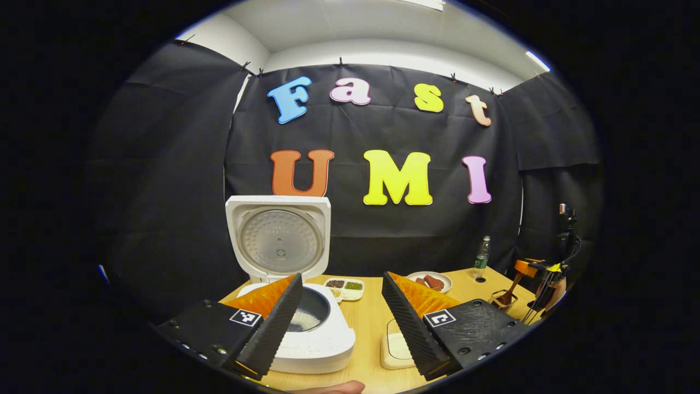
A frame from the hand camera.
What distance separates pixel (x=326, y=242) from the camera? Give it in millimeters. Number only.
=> 385
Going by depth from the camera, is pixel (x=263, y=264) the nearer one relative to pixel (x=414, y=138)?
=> Yes
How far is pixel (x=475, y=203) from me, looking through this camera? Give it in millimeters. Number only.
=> 757
